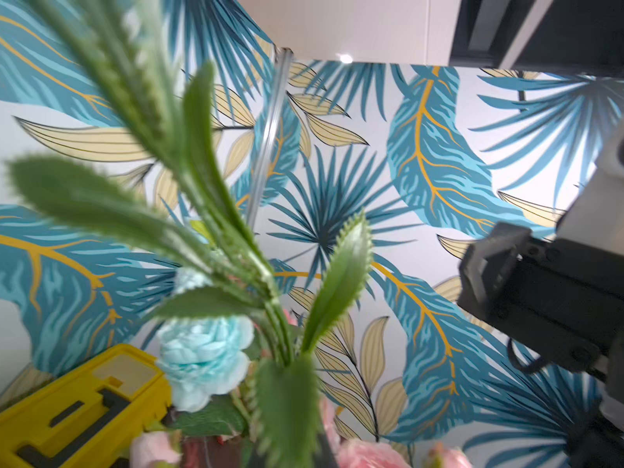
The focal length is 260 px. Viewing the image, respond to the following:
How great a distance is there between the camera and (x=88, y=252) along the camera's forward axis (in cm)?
45.0

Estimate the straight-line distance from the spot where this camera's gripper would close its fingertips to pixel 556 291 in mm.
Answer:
186

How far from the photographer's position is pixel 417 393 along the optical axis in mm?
730

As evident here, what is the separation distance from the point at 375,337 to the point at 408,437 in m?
0.266

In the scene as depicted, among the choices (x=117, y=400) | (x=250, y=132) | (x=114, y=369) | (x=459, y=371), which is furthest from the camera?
(x=250, y=132)

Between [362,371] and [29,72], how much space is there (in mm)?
905

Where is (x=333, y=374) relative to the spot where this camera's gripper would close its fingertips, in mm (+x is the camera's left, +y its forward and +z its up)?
(-70, 715, -350)

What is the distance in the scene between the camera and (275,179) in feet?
2.758

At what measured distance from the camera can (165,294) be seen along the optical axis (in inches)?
25.58

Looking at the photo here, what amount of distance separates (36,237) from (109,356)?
261 millimetres

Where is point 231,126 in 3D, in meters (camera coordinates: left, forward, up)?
(0.223, 0.697, 0.275)

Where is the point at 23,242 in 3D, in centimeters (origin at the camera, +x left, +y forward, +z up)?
(43.7, 35.9, -1.2)

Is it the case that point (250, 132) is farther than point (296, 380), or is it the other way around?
point (250, 132)

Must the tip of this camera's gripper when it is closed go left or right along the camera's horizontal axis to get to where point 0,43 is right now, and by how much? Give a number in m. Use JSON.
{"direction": "left", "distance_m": 0.378}

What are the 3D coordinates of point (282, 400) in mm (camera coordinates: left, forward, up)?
(9, 77, -46)

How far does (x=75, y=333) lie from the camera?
0.465 meters

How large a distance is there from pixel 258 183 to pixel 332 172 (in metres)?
0.247

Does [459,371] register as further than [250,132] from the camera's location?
No

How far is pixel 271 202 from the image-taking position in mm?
851

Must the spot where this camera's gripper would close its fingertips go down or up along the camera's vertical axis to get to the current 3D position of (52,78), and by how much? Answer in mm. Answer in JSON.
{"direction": "up", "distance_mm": 259}

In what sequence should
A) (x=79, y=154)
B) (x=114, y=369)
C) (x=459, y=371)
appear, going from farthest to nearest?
(x=459, y=371)
(x=114, y=369)
(x=79, y=154)

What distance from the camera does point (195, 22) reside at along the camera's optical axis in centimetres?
52.6

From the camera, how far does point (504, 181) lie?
0.626 m

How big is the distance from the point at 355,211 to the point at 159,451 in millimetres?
662

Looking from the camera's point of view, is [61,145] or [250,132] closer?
[61,145]

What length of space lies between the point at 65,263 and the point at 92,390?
21.2 centimetres

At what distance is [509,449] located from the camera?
0.669 m
